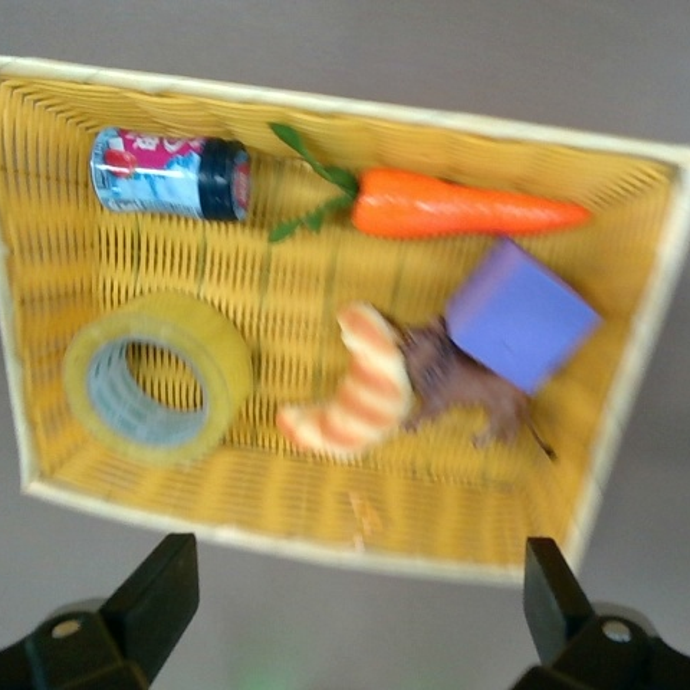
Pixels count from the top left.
For a student exercise: find the displacement, in the gripper frame, from the fingertips to the small jar.
[a] 102 mm right, 135 mm up, 160 mm forward
[b] 102 mm right, 135 mm down, 160 mm forward
[c] 102 mm left, 135 mm down, 160 mm forward
[d] 102 mm left, 135 mm up, 160 mm forward
d

Relative to the TCP, is the roll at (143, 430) off to the right?
[a] Yes
[b] No
b

lateral delta fingertips to the brown basket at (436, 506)
[a] 38 mm right
[b] 38 mm left
a

Looking down the gripper's axis, how far ahead of the tips is the roll?
[a] 154 mm
[b] 221 mm
b

For this image, determine the depth of the brown basket.
[a] 275 mm
[b] 415 mm
[c] 627 mm
b

